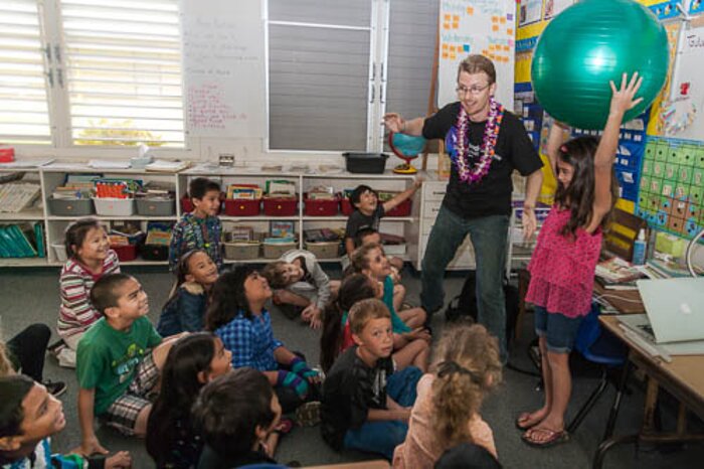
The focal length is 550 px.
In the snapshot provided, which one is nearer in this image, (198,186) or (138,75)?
(198,186)

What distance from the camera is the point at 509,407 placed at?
2529 mm

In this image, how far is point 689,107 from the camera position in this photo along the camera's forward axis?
246 centimetres

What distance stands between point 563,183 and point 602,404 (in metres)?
1.17

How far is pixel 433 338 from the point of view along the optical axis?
3172 mm

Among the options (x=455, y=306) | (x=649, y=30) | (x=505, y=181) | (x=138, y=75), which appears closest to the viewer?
(x=649, y=30)

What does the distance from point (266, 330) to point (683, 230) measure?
1.94 m

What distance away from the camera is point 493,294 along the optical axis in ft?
8.96

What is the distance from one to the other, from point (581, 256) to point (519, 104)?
95.6 inches

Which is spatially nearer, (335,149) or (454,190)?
(454,190)

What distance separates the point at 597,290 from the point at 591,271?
1.01ft

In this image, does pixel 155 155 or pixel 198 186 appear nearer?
pixel 198 186

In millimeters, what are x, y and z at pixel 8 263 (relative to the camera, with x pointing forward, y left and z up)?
(4062, 2541, -212)

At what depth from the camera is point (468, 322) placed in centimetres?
312

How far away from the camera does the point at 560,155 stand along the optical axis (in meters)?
2.06

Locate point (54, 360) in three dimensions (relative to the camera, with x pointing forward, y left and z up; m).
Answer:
(2.82, 1.53, -0.65)

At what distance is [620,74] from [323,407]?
1.57m

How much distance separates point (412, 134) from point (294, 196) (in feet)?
4.87

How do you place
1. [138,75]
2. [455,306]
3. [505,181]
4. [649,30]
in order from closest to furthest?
[649,30] → [505,181] → [455,306] → [138,75]

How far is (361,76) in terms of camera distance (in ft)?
14.7

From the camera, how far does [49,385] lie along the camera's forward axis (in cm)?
252

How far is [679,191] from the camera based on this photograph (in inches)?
99.4

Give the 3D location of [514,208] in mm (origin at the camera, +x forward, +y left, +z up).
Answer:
(3924, -1161, 183)
